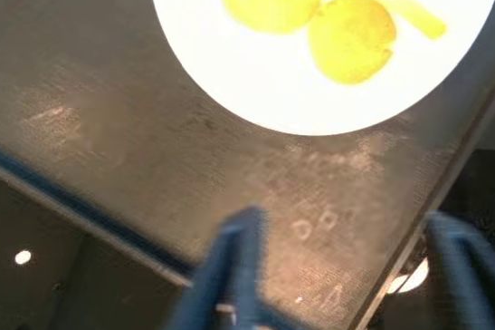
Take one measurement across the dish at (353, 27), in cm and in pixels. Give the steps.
Physical size ≈ 11.0 cm
Endpoints: (161, 27), (481, 27)
Apparent size = 481 - 161 = 320 px
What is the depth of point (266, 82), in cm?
22.6
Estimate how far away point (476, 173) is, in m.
0.243
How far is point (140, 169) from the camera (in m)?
0.271
